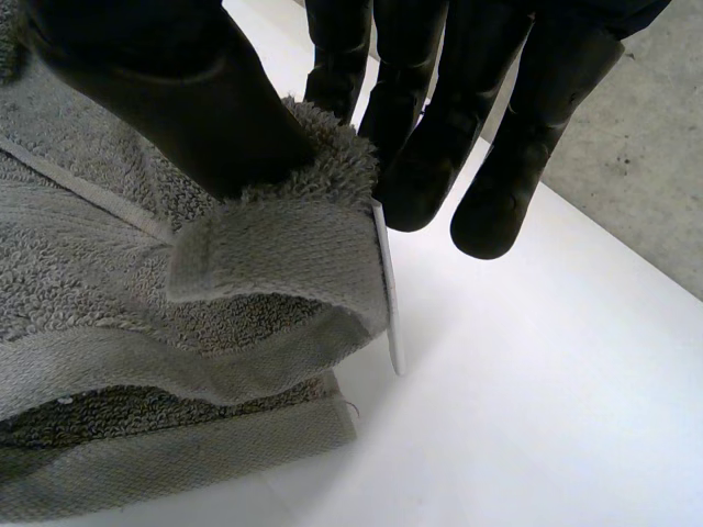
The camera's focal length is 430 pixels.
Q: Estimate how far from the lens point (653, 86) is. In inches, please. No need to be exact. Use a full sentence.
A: The camera sees point (653, 86) at a depth of 19 inches.
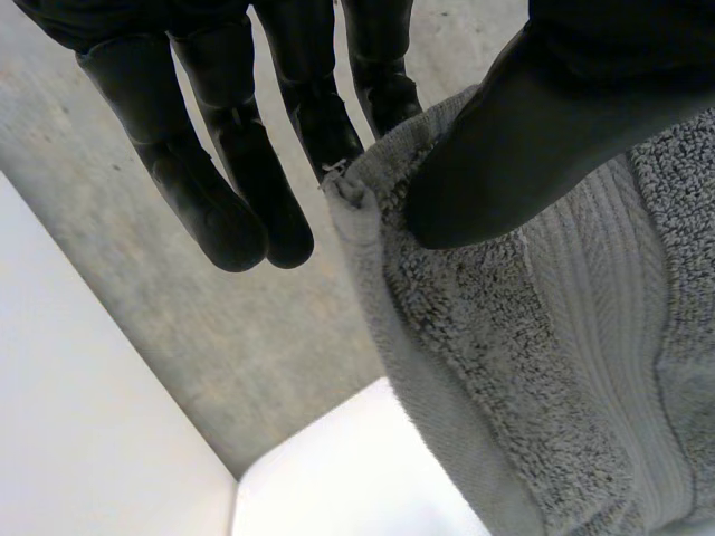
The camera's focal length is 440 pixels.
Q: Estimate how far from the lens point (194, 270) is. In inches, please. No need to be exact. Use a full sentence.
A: The camera sees point (194, 270) at a depth of 25 inches.
